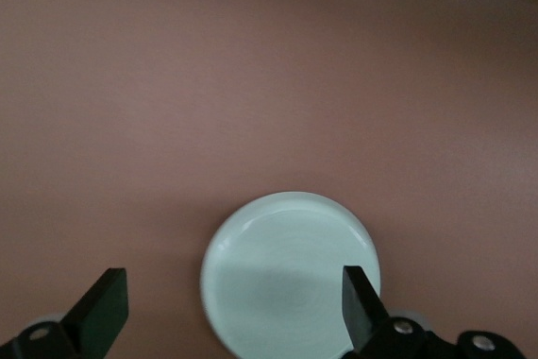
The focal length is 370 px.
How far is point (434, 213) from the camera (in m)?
0.388
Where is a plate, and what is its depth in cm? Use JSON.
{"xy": [277, 257], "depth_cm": 35.6}
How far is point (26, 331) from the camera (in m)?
0.104
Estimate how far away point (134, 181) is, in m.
0.367
